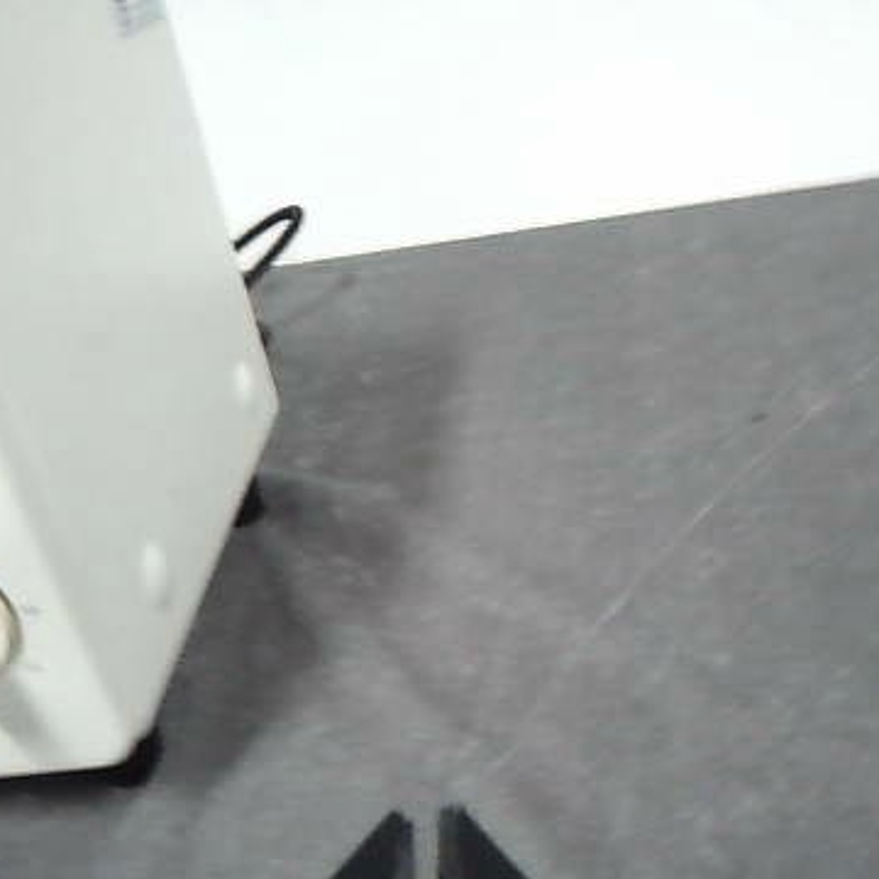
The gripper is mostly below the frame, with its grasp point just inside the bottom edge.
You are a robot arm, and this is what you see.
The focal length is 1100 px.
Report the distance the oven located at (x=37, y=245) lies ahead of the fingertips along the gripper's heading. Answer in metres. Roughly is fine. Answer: 0.16 m along the approach axis.
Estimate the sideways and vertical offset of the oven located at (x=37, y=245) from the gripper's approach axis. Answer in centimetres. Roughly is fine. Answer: Go 9 cm left and 5 cm up.
